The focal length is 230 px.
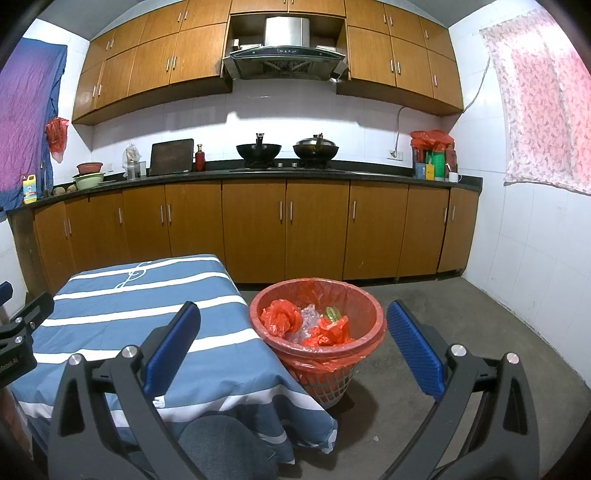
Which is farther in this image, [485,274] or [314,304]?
[485,274]

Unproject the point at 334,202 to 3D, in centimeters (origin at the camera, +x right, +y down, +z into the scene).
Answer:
(23.7, -22.8, 132.8)

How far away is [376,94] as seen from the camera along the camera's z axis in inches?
60.41

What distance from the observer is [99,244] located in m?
1.285

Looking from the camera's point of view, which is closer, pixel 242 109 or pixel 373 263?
pixel 373 263

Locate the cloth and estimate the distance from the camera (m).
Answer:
(129, 314), 0.376 m

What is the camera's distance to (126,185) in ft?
3.906

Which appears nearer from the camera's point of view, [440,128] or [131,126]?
[131,126]

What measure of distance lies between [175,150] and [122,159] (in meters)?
0.497

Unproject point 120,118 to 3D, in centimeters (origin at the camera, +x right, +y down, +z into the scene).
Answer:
(-173.0, -122.2, 151.1)

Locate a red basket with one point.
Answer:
(364,331)

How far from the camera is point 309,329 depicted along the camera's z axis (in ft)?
1.555

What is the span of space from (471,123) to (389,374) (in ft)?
6.583

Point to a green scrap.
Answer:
(332, 314)

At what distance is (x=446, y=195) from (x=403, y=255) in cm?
55.9

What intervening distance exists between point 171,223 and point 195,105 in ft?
3.628

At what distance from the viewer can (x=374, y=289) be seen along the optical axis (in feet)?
4.900

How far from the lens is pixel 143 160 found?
165.9 centimetres

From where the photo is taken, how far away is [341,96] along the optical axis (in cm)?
164.2

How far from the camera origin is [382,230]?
4.597ft

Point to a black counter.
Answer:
[259, 174]
